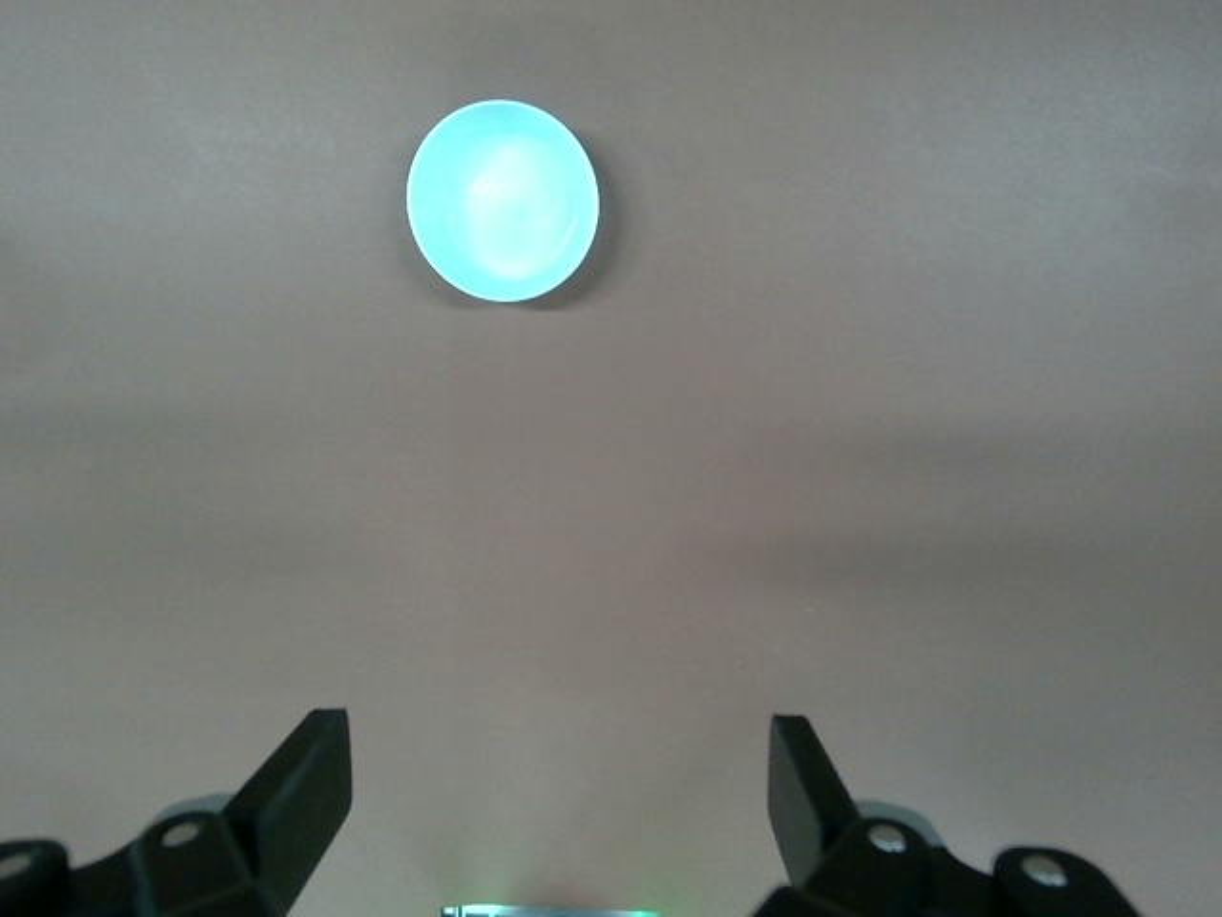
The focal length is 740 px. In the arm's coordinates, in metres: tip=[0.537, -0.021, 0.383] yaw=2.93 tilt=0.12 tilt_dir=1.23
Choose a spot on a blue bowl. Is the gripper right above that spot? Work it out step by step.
Blue bowl: pixel (503, 190)
Spot straight below the gripper: (603, 418)
Gap right in the picture ≈ -0.062 m
Gap up in the picture ≈ 0.156 m
Picture right, in the arm's axes = (cos(yaw), sin(yaw)) = (cos(2.93), sin(2.93)) = (-0.978, 0.210)
Picture up, in the arm's axes = (-sin(yaw), cos(yaw)) = (-0.210, -0.978)
Move = gap right * picture right + gap up * picture up = -0.062 * (-0.978, 0.210) + 0.156 * (-0.210, -0.978) = (0.028, -0.166) m
Goal = tip + move = (0.537, -0.021) + (0.028, -0.166) = (0.565, -0.187) m
Length of the move = sqrt(0.028^2 + (-0.166)^2) = 0.168 m
Lined up (within 0.02 m)? 0.168 >= 0.02, so no
